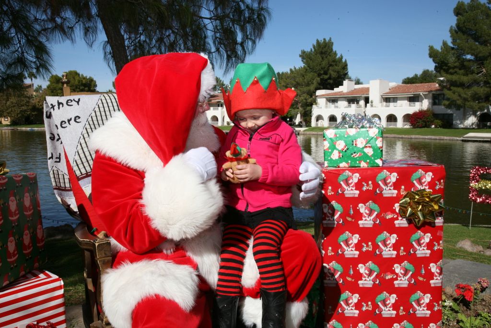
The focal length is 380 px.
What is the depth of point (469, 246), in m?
4.740
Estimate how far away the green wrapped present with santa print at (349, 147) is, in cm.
235.4
